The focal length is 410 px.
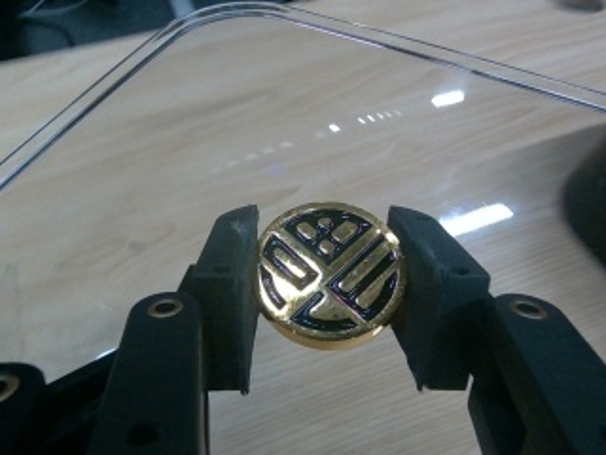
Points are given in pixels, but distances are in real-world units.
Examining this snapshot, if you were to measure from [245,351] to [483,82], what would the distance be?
0.292 meters

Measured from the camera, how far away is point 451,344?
7.9 centimetres

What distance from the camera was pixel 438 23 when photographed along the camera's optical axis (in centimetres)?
34.4

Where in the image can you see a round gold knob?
(328, 273)

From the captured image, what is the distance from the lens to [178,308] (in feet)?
0.234

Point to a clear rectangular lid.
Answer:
(167, 143)

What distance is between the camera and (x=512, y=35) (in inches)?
13.23

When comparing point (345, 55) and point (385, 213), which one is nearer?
point (385, 213)

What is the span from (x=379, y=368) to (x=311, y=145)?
14.0cm

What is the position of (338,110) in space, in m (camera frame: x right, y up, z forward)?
(0.023, 0.078, 0.278)

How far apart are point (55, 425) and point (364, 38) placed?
33.4 cm

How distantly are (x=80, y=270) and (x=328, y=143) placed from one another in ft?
0.521

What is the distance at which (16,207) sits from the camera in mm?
223

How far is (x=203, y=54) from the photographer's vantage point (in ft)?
1.028

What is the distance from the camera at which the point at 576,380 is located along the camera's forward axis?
0.186ft

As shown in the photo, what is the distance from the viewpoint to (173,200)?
229mm

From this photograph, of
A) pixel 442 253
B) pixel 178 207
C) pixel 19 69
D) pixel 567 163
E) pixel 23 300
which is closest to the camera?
pixel 442 253

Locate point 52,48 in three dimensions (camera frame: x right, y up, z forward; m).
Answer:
(-0.851, 0.607, 1.346)

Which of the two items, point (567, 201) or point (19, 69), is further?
point (19, 69)
